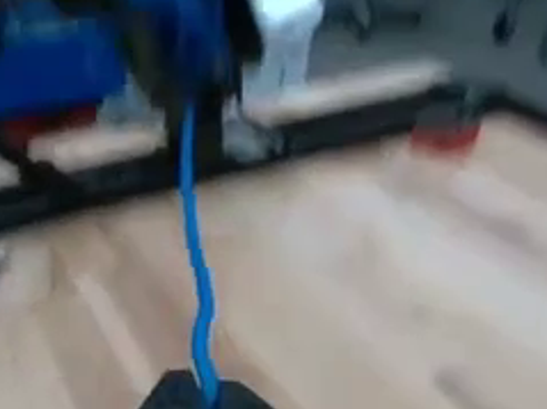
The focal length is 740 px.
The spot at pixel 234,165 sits 75.8 cm from the camera.
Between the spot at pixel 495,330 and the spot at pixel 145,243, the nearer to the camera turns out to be the spot at pixel 495,330.
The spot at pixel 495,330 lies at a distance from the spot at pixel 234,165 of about 31.1 cm.
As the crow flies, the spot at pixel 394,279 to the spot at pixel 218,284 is 13.8 cm.
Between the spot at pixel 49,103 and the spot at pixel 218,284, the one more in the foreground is the spot at pixel 218,284.
